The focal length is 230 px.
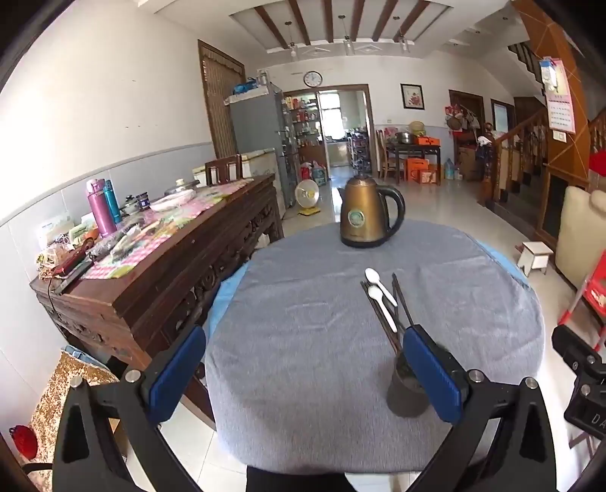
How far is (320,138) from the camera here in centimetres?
433.3

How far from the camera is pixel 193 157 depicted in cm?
198.7

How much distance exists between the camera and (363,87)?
359.3cm

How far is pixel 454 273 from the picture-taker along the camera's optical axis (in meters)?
0.53

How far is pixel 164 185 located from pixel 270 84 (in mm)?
2049

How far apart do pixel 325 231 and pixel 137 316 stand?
69.5cm

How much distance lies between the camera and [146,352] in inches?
13.23

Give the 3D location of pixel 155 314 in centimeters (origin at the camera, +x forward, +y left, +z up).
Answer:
(37.2, 28.2, -10.4)

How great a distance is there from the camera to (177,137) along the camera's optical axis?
1.69 meters

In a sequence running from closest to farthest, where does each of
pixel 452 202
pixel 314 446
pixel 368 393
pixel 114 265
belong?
pixel 314 446 < pixel 368 393 < pixel 114 265 < pixel 452 202

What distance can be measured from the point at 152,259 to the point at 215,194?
1.707 feet

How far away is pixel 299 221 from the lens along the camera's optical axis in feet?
9.08

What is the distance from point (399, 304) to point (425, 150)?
13.646 ft

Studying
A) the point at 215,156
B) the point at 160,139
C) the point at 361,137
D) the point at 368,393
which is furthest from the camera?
the point at 361,137

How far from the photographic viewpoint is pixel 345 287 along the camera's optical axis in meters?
0.56

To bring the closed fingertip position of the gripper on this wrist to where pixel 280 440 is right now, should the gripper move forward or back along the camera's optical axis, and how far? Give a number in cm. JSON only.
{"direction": "forward", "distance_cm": 13.2}

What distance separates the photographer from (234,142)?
9.330 feet

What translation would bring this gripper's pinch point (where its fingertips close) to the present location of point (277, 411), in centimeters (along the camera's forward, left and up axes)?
(17.7, 3.8, -20.2)

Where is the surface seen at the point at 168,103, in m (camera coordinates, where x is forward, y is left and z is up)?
(1.479, 1.203, 1.407)

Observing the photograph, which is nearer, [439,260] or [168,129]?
[439,260]

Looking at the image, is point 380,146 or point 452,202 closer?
point 452,202

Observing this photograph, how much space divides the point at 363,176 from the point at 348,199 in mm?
86

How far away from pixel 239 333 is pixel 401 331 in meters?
0.33

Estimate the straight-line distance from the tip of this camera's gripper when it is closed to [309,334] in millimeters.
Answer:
334

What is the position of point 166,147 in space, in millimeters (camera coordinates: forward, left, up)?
(1561, 1157, 963)

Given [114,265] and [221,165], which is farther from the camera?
[221,165]

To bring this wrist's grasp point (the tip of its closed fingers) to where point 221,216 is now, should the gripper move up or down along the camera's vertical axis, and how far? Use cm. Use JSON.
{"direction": "up", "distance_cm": 16.3}
